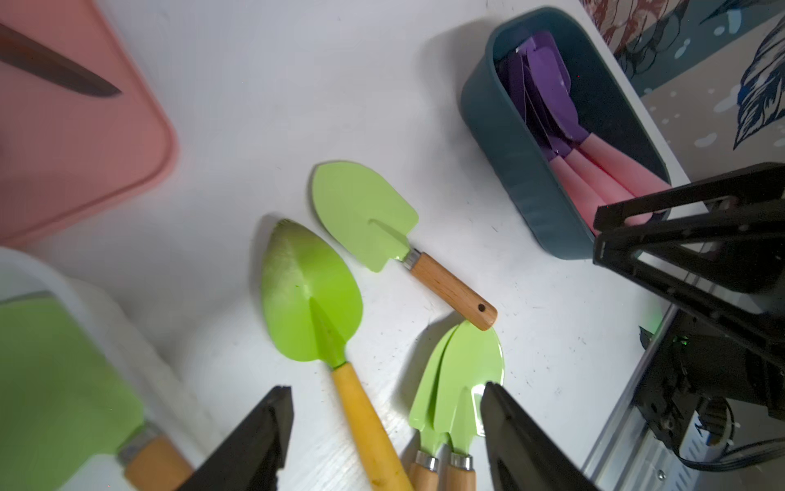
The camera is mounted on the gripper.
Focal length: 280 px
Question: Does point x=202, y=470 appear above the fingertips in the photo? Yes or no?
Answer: No.

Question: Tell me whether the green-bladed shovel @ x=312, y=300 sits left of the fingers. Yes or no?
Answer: Yes.

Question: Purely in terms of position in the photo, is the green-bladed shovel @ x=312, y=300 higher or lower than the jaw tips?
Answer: Higher.

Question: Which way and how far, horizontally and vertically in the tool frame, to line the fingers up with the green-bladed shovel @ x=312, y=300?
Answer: Left by 2.3 inches, then down by 1.8 inches.

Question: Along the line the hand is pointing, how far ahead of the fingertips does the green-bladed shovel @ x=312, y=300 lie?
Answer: Approximately 4.1 inches.

